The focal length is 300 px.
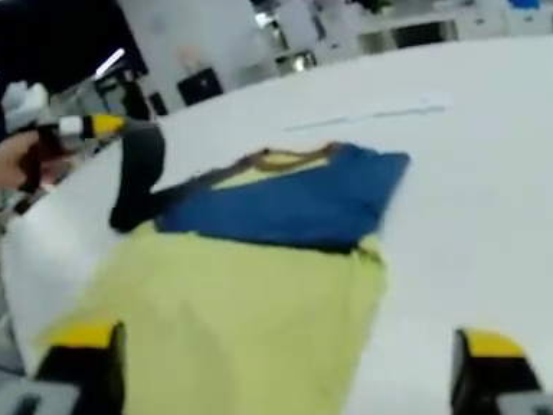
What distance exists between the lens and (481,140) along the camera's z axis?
0.286 metres

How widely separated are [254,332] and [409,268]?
0.120 meters

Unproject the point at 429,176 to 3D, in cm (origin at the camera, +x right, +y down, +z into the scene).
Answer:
(15.5, -3.0, 27.6)

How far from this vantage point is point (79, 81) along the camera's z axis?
468.8 cm

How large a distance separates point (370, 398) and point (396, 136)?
331 mm

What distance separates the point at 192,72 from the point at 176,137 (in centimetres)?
218.4

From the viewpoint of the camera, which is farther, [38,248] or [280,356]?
[38,248]

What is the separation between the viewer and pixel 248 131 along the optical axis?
2.110 ft

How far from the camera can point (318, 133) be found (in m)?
0.484

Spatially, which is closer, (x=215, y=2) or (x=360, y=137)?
(x=360, y=137)

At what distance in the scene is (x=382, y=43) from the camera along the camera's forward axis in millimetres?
2481

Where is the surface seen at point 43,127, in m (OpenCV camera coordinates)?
(-0.319, -0.103, 0.312)

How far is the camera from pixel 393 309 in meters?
0.178

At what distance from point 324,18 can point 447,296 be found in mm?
2556

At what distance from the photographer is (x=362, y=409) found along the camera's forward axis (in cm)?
13.2

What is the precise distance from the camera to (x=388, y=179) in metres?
0.289

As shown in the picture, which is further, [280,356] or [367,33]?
[367,33]
